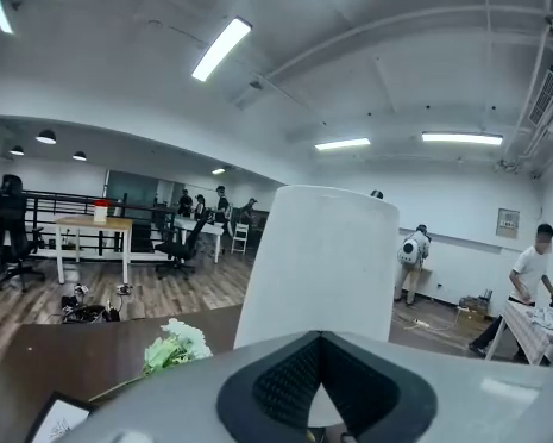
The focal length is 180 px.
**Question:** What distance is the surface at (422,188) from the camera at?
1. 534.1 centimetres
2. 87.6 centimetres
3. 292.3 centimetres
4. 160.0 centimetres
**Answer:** 3

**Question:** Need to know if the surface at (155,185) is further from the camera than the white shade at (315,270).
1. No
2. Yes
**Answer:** 2

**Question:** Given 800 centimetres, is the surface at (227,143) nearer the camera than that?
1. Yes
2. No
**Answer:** 1

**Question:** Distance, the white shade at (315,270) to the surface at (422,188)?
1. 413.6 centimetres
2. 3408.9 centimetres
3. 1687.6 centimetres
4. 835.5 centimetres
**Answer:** 1

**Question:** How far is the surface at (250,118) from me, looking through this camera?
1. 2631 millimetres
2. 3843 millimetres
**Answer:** 2

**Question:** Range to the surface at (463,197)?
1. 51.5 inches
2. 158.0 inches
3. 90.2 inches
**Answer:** 3

